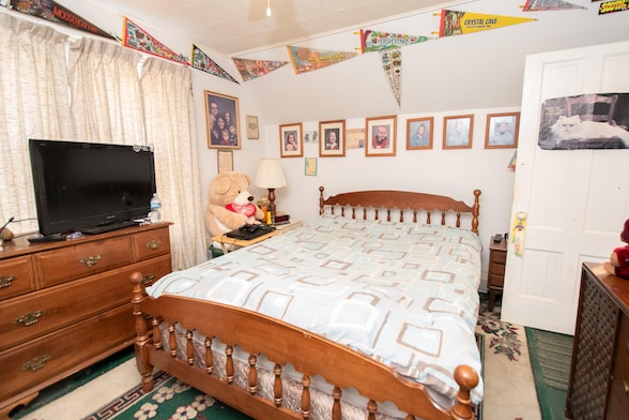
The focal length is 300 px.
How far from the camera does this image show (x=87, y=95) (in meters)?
2.33

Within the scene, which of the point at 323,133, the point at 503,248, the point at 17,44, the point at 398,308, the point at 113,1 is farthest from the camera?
the point at 323,133

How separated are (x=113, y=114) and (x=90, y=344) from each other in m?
1.83

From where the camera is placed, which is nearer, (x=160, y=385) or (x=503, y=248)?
(x=160, y=385)

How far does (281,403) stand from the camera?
142 cm

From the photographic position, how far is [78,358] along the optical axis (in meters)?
1.97

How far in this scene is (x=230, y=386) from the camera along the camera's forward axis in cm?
155

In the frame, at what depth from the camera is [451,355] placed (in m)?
1.17

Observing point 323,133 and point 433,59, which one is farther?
point 323,133

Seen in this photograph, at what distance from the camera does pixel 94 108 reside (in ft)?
7.79

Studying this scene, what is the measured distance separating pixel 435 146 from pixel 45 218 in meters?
3.60

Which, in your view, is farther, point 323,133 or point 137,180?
point 323,133

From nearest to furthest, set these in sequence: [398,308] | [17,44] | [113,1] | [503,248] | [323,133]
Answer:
[398,308]
[17,44]
[113,1]
[503,248]
[323,133]

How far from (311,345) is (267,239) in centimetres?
180

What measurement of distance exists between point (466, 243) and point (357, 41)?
2.25 metres

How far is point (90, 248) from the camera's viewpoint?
199cm

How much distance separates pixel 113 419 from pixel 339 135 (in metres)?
3.51

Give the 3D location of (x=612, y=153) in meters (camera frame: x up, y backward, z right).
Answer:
(0.42, -2.27, 2.21)

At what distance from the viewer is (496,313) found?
2906 mm

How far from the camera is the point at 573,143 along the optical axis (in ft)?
7.70

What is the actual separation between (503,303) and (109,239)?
3.30 meters

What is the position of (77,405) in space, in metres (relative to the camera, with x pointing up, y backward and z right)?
(-1.21, -1.82, -1.47)

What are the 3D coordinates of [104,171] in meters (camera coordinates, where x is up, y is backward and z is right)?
(0.28, -2.18, -1.57)
